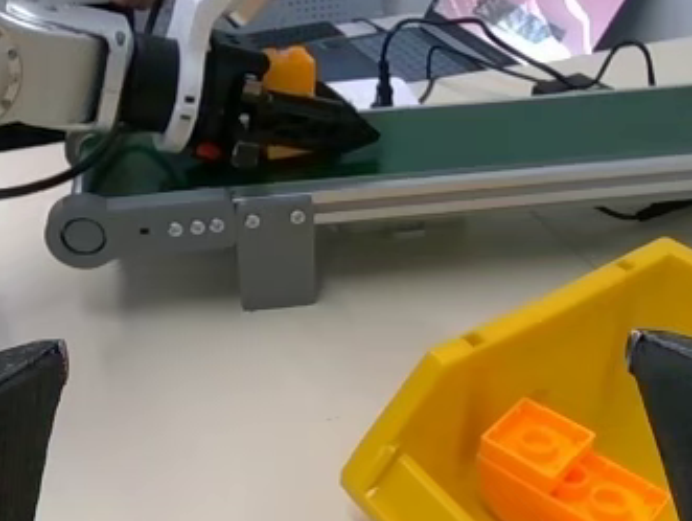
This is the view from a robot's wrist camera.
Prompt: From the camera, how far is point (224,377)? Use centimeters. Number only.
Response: 40.2

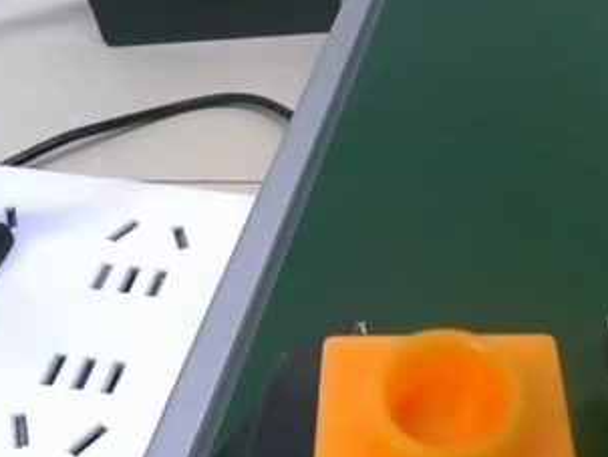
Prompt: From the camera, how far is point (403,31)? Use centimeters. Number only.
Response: 18.6

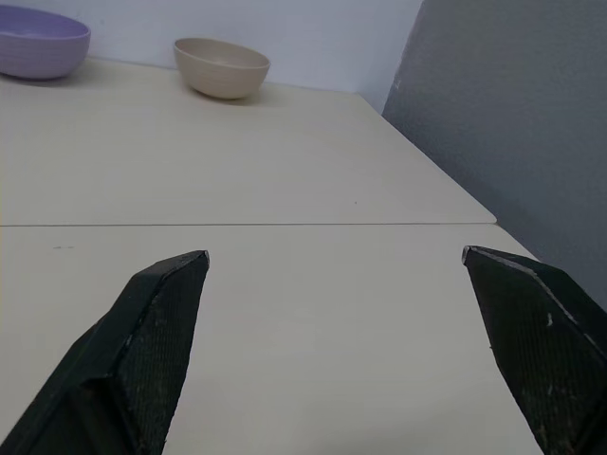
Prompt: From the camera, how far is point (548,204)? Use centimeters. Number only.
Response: 47.2

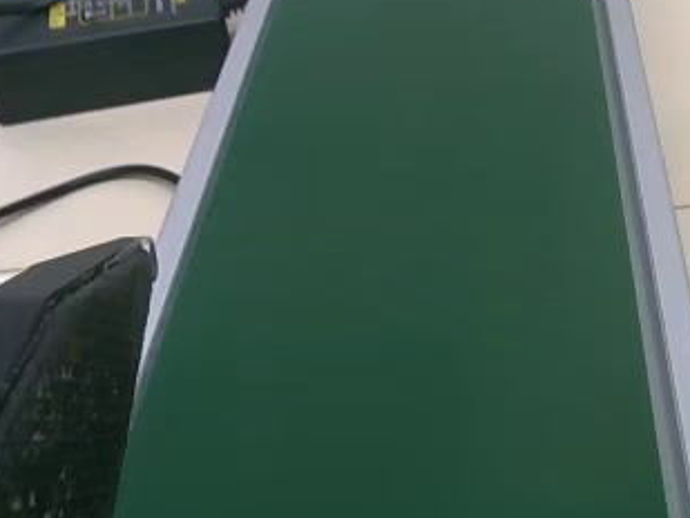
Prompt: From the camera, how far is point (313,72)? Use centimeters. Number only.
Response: 21.4

